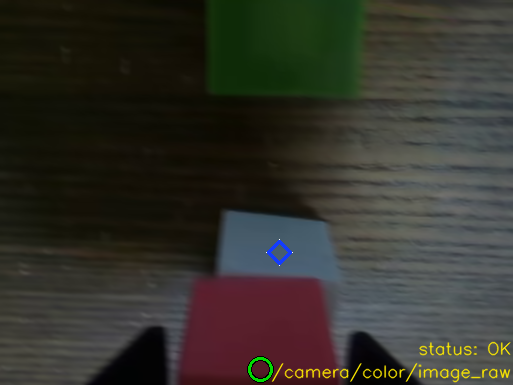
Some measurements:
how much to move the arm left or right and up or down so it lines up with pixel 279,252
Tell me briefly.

It needs 0.005 m right and 0.015 m up.

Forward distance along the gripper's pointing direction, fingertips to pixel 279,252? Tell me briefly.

I'd say 0.016 m.

